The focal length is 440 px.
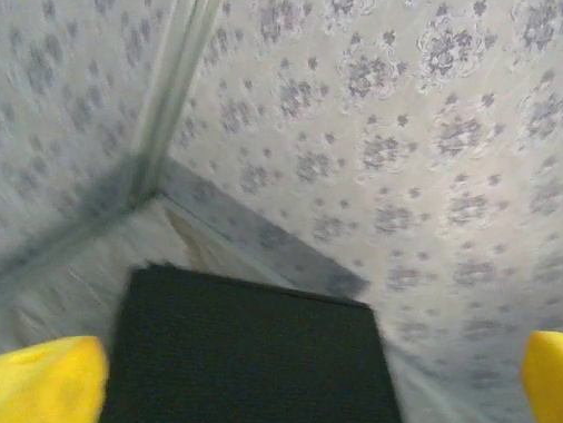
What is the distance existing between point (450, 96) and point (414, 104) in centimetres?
3.7

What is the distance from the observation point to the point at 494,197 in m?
0.46

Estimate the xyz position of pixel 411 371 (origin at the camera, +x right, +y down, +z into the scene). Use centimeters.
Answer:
(17.5, 21.5, 58.6)

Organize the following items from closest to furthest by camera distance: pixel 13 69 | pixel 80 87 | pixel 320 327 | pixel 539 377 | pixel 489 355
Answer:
pixel 539 377
pixel 13 69
pixel 80 87
pixel 320 327
pixel 489 355

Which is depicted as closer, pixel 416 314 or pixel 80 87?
pixel 80 87

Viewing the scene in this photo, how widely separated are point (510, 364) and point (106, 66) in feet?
1.95

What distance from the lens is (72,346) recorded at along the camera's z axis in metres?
0.09

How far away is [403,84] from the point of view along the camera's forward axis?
44.5cm

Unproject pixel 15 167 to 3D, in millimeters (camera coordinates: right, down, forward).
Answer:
(-241, -40, 404)

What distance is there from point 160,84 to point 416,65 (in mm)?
299

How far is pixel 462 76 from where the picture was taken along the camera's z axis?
0.42 metres

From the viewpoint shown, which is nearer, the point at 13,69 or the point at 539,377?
the point at 539,377

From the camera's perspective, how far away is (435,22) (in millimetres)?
405

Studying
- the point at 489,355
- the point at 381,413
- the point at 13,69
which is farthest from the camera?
the point at 489,355

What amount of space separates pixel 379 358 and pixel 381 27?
0.36 m

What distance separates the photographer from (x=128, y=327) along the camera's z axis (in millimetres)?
406

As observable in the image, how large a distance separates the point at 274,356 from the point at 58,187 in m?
0.29

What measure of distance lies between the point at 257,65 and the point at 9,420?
1.559 ft

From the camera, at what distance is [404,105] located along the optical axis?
455mm

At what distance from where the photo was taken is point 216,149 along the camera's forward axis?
0.58 meters

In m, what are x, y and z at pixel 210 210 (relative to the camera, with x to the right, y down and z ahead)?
(-0.101, -0.001, 0.637)

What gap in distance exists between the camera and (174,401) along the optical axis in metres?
0.37

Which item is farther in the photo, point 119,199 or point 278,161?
point 119,199
